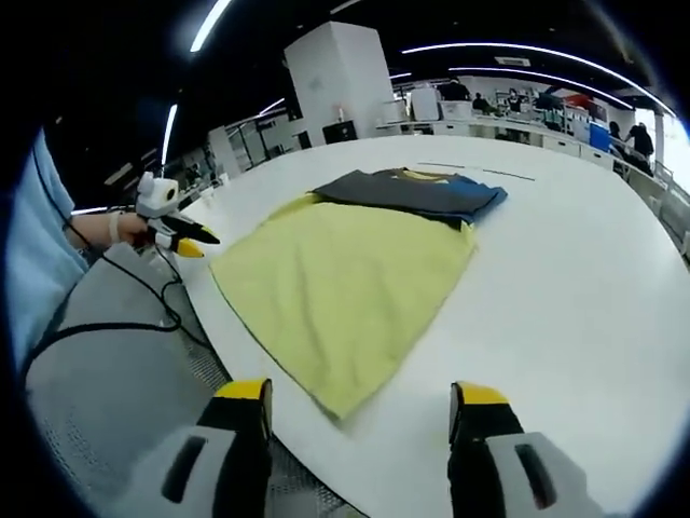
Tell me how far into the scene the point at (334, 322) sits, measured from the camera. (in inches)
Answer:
around 7.0 in
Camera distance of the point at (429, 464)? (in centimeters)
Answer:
around 8.8 cm
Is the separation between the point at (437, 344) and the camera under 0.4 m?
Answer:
yes
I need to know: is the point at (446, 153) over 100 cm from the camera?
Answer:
no
